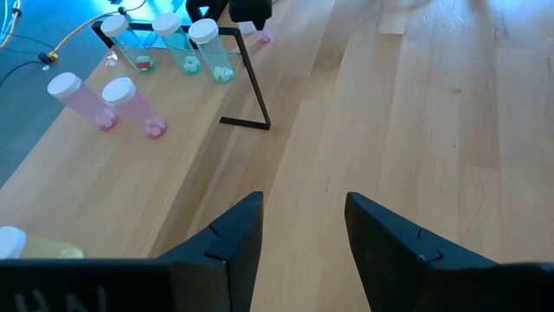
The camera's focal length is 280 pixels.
[request] Width of the pink bottle at x=67, y=89 please.
[reply] Around 2.4 cm across.
[request] Distance of the pink bottle at x=67, y=89 from the lens?
[reply] About 25.3 cm.
